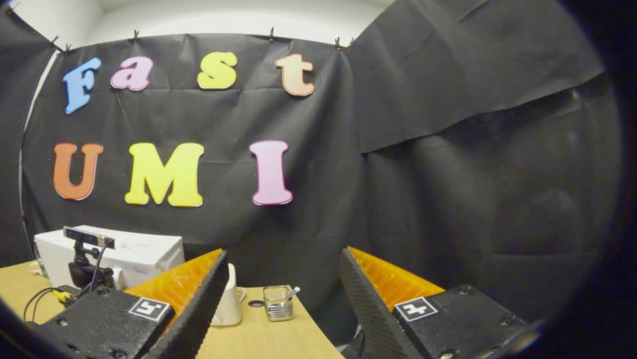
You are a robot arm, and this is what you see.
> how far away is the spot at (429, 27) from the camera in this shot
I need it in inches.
approx. 22.9 in
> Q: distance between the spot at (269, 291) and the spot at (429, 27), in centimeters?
approx. 117.5 cm
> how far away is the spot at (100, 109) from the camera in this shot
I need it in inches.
approx. 26.0 in
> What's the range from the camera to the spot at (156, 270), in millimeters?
approx. 387 mm
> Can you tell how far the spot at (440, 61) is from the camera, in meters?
approx. 0.587 m
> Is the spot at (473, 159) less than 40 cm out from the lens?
no
